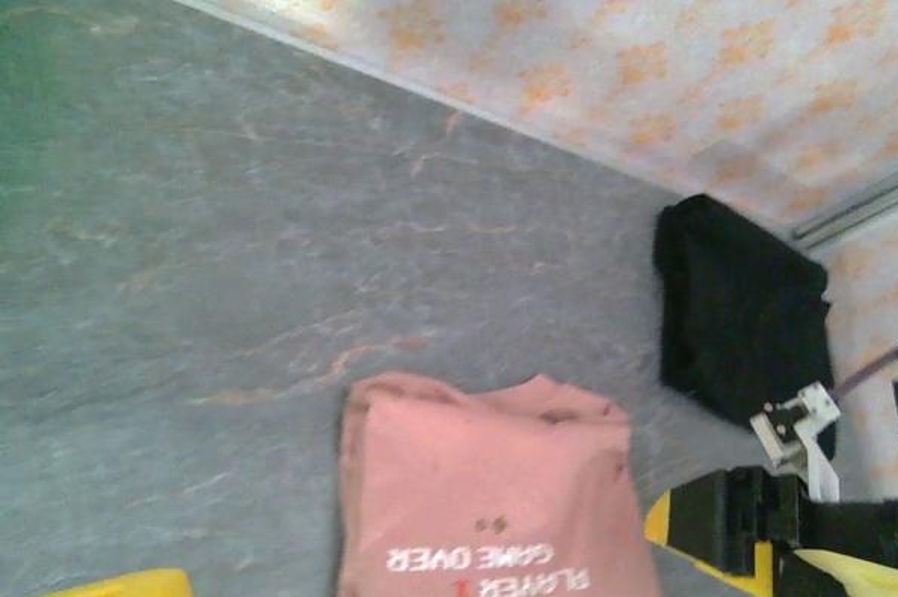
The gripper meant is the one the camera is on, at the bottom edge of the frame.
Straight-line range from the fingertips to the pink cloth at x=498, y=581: 32.2 cm.
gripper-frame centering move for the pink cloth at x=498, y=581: Right 1.1 cm and down 23.1 cm.
